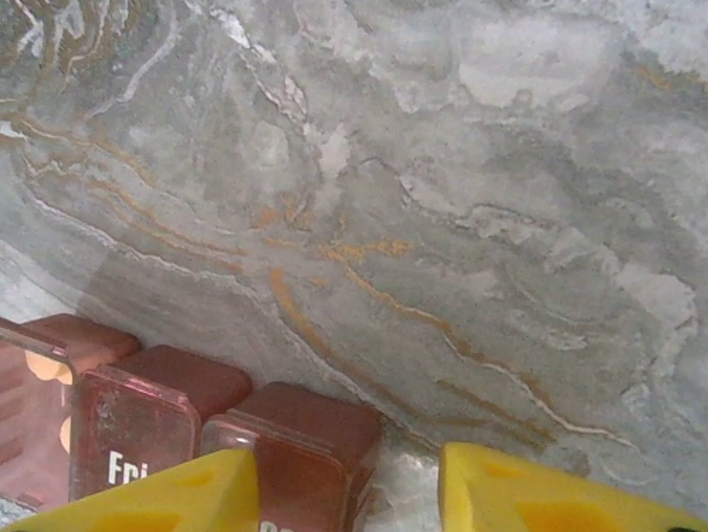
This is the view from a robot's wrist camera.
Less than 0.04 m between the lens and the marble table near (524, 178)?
No
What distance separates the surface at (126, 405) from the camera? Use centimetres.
10.4 cm
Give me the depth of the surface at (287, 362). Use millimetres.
115 mm
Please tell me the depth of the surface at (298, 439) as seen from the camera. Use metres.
0.095 m
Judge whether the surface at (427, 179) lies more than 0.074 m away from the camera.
Yes
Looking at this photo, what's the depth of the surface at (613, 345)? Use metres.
0.094 m
